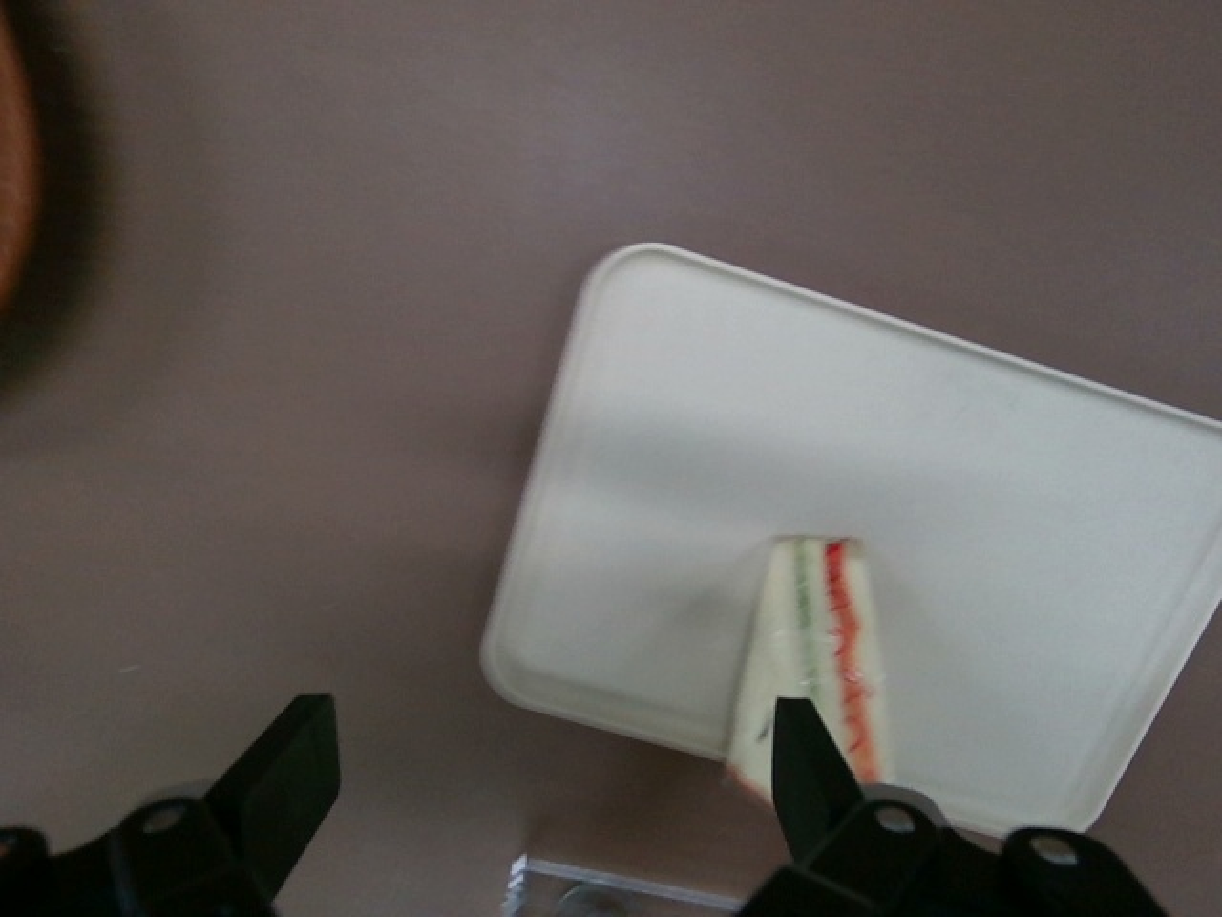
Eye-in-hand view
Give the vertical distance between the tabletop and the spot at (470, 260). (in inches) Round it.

0 in

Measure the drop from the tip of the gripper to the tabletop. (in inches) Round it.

10 in

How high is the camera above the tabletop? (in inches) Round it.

15 in

